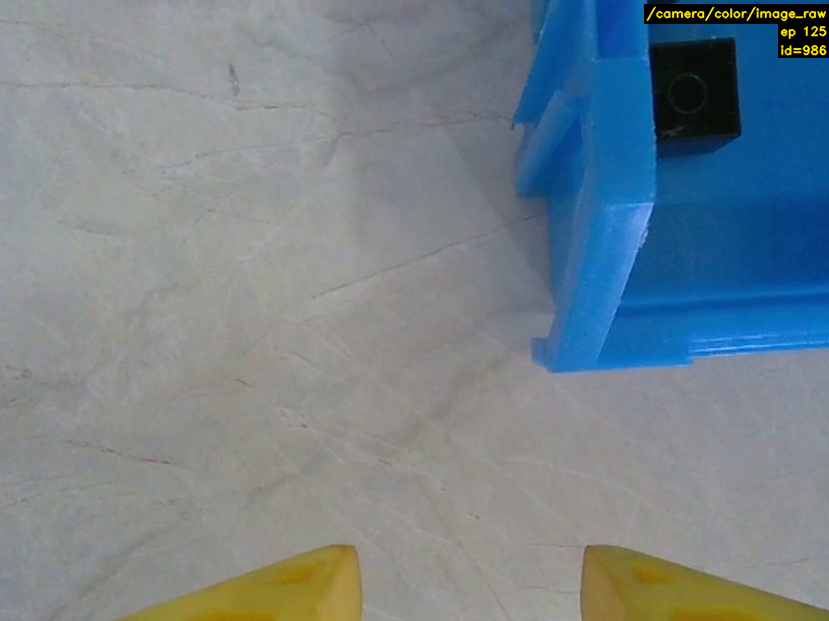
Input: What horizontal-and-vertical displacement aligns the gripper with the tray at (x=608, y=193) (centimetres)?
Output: Right 2.5 cm, then up 5.3 cm.
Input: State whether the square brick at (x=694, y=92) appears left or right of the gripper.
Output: Right.
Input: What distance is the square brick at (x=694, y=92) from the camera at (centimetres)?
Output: 18.9 cm.
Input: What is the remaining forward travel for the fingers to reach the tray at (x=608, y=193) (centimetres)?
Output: 3.8 cm.
